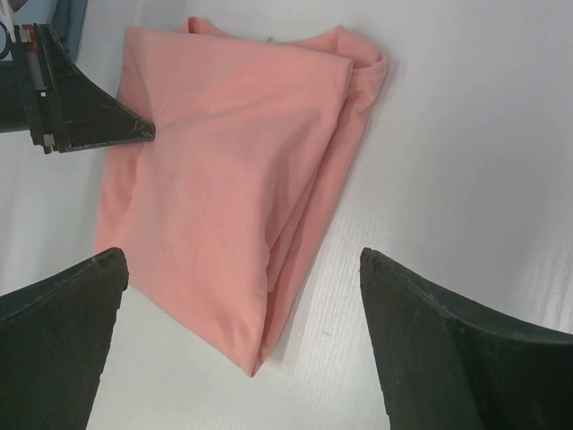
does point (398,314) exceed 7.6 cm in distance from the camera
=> Yes
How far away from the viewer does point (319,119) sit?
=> Maybe 26.3 cm.
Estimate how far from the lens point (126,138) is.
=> I'd estimate 33.1 cm.
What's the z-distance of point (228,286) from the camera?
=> Estimated at 28.8 cm.
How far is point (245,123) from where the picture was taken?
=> Roughly 28.9 cm from the viewpoint.
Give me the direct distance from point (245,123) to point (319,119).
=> My estimate is 5.9 cm.
